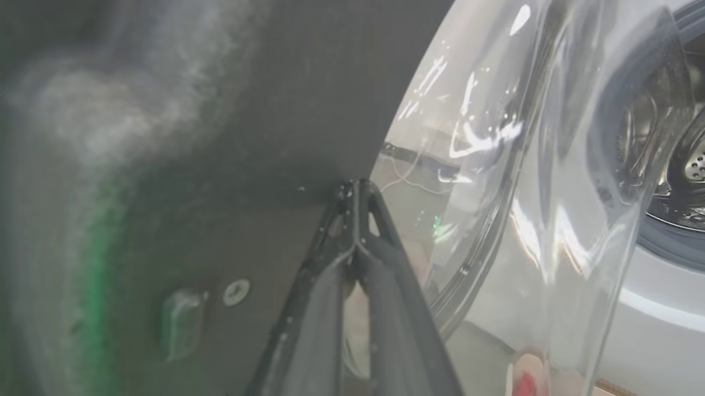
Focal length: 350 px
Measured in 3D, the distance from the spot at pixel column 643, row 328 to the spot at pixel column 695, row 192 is sixteen inches.
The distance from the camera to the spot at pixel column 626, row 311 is nineteen inches.
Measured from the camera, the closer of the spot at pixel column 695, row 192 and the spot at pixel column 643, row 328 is the spot at pixel column 643, row 328.
